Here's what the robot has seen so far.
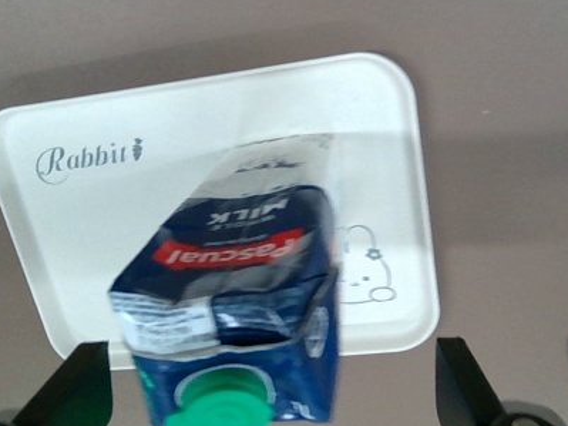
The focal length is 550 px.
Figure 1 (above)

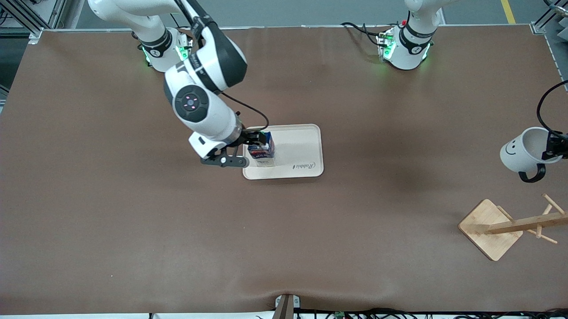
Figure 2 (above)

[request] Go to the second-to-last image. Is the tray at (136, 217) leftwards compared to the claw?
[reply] Yes.
